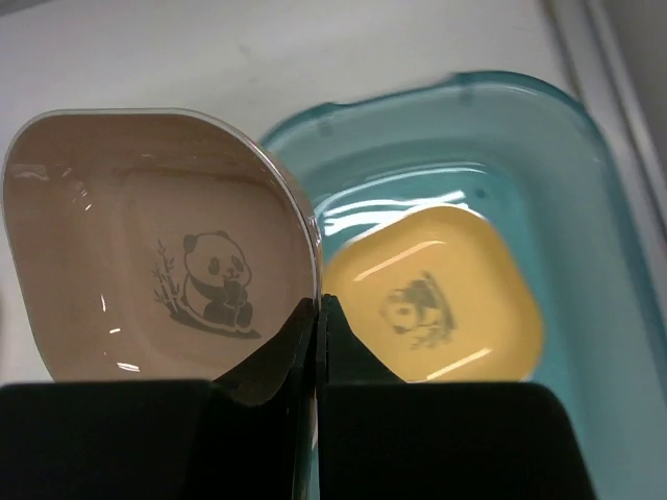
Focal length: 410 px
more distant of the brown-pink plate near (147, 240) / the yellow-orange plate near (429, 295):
yellow-orange plate
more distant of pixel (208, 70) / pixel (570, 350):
pixel (208, 70)
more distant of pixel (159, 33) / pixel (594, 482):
pixel (159, 33)
